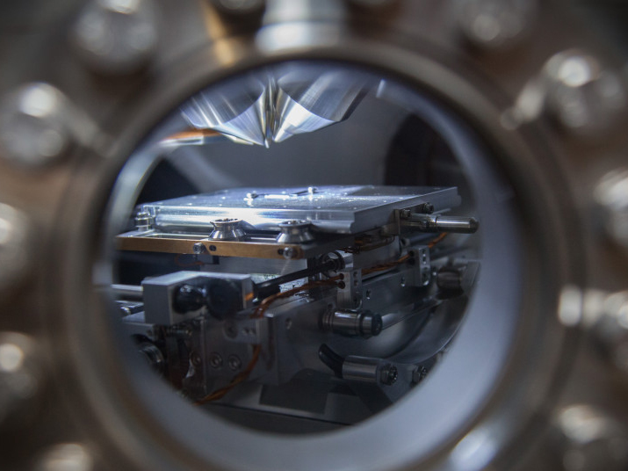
Q: What's the range from the camera to the cylindrical metal fitting seen at column 352, row 322?
A) 22.2 centimetres B) 48.2 centimetres
A: B
Q: For the point at column 9, row 210 and the silver cylindrical component seen at column 442, row 223, whose distance to the camera is larger?
A) the silver cylindrical component seen at column 442, row 223 B) the point at column 9, row 210
A: A
Q: If I'm looking through this camera, how far away is the orange wire seen at column 234, row 380?
A) 47.0 centimetres B) 5.6 centimetres C) 11.4 centimetres D) 23.1 centimetres
A: A
Q: Tell me the distance from the camera to the reflective metal cone seen at column 314, row 102.
A) 10.3 centimetres B) 48.3 centimetres C) 22.3 centimetres D) 104.4 centimetres
A: B
Q: Distance from camera to the point at column 7, row 54: does it exceed 42 centimetres?
A) No B) Yes
A: A
Q: i need the depth for the point at column 604, row 243
A) 127.7 centimetres B) 60.9 centimetres C) 29.0 centimetres D) 267.8 centimetres
A: C
Q: Checking: how far is the point at column 169, row 22 from my camera right now?
A) 28.9 centimetres B) 18.9 centimetres
A: A
Q: Report the point-to-point distance between the reflective metal cone seen at column 314, row 102 and the cylindrical metal fitting seen at column 352, row 322.
A) 4.7 centimetres B) 2.1 centimetres C) 10.3 centimetres
A: C
